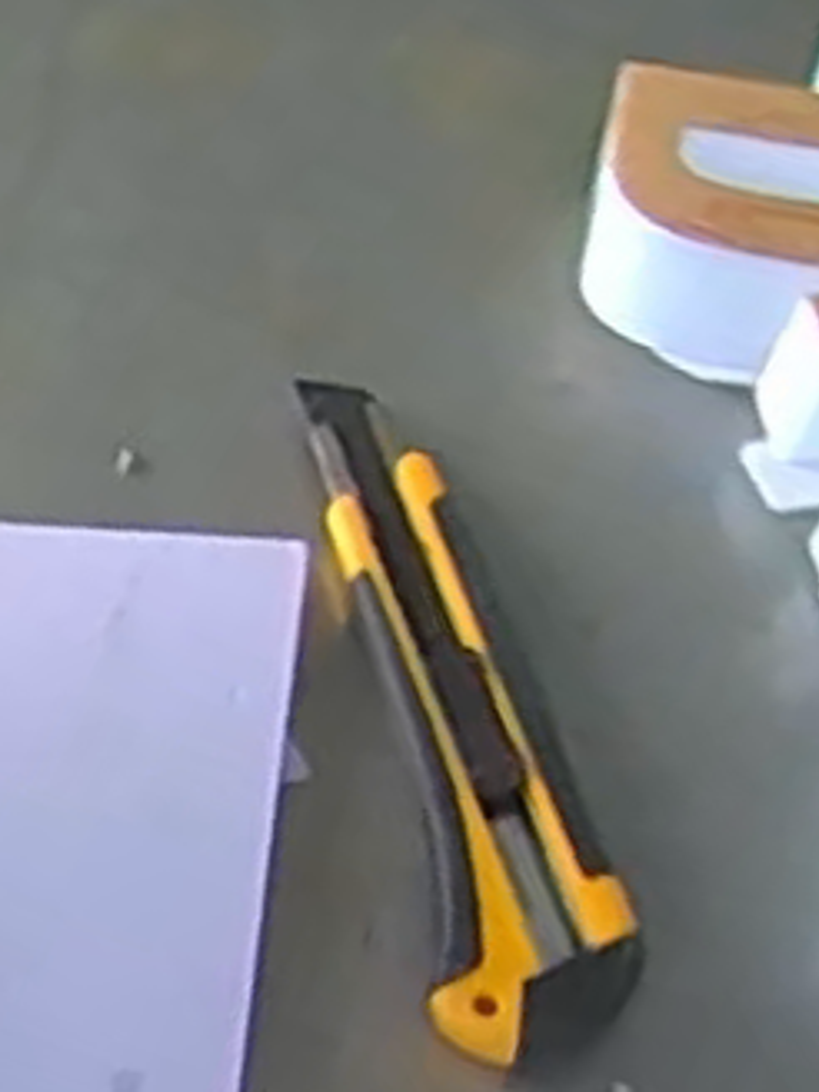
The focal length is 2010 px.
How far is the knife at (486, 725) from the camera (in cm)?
43.5
